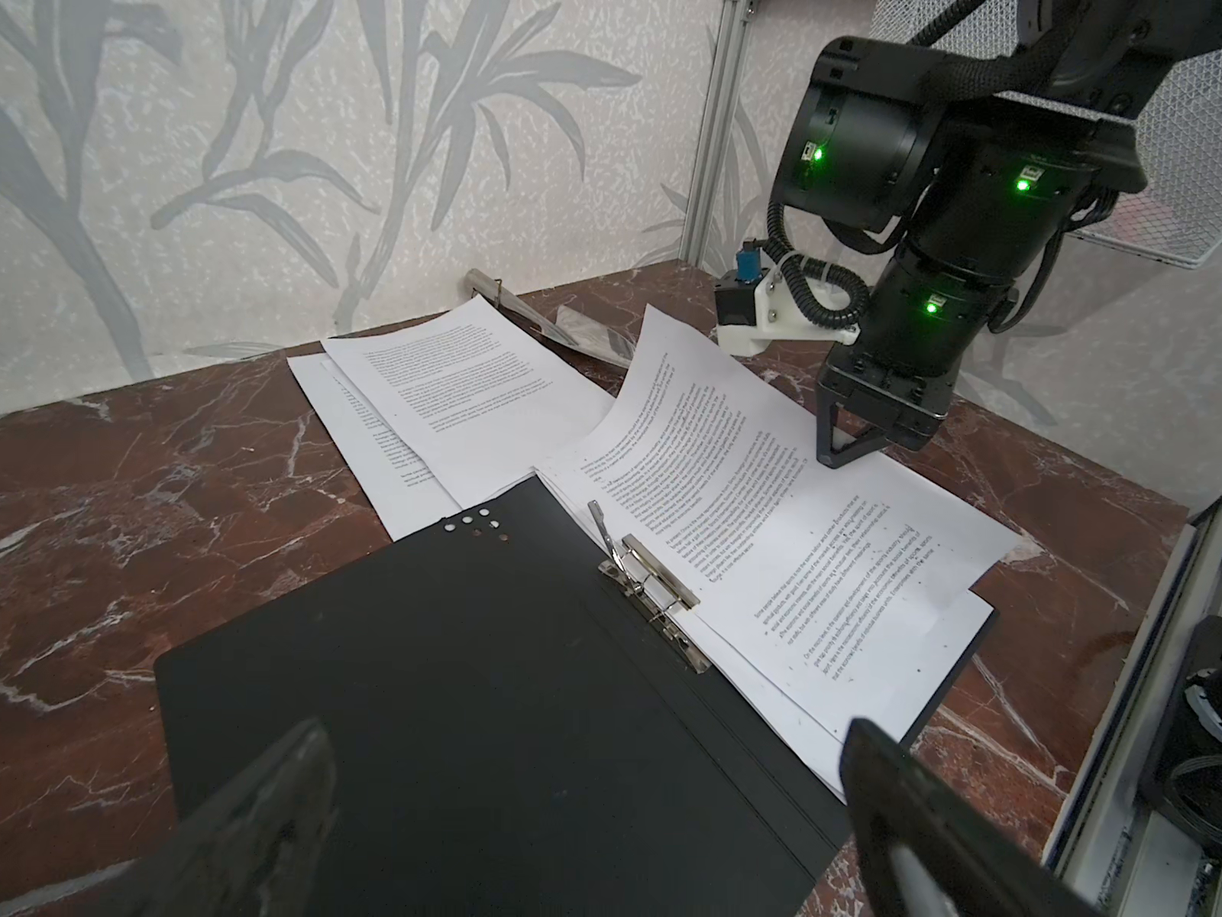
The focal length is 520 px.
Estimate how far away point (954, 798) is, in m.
0.072
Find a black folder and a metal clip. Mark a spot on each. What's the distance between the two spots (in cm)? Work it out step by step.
Black folder: at (560, 772), depth: about 27.9 cm
Metal clip: at (661, 581), depth: about 35.5 cm
Difference across the image: about 10.4 cm
Depth difference = 35.5 - 27.9 = 7.6 cm
Straight-line distance = sqrt(difference across the image^2 + depth difference^2) = sqrt(10.4^2 + 7.6^2) = 12.9 cm
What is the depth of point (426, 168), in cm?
61.3
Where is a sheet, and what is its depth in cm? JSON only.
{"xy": [478, 396], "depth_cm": 53.7}
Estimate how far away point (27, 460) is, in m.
0.420
